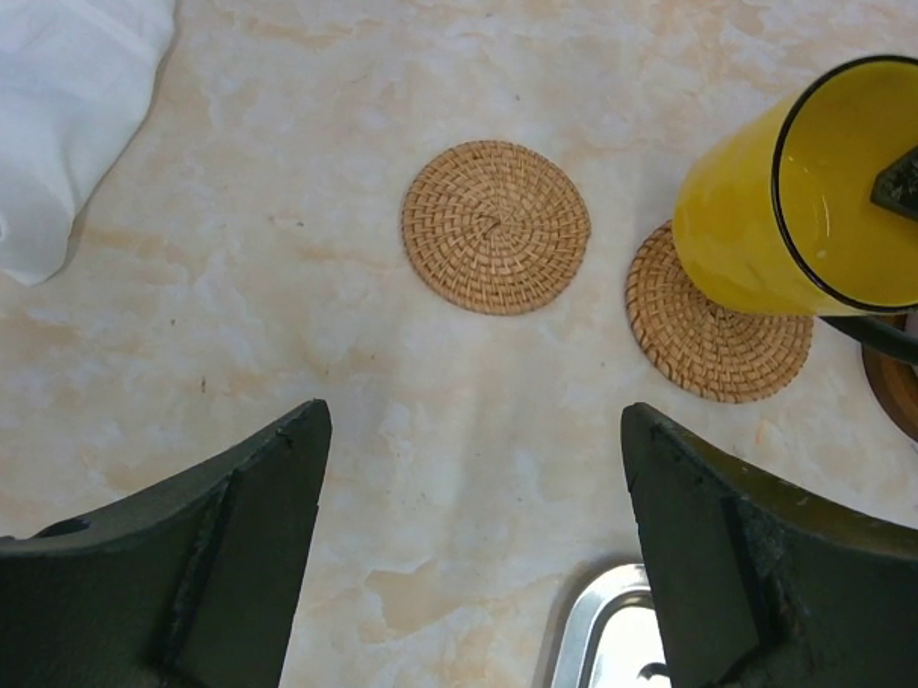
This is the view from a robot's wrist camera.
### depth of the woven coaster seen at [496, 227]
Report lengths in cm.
30.8 centimeters

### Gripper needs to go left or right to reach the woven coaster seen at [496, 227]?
right

